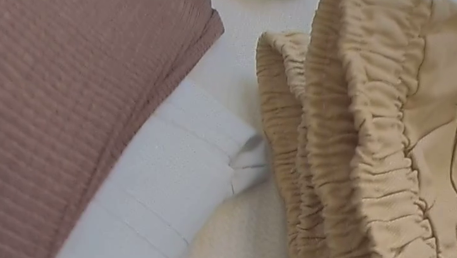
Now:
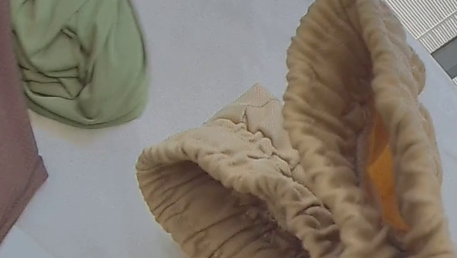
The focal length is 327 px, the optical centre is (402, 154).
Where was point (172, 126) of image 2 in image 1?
hidden
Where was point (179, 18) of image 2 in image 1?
out of view
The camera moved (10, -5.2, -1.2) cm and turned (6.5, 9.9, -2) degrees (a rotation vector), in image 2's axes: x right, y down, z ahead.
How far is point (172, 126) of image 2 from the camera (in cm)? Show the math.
Match in image 1: hidden, so can't triangulate
Estimated depth ≈ 21.1 cm
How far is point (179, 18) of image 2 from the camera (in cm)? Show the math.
Match in image 1: out of view, so can't triangulate
Estimated depth ≈ 25.6 cm
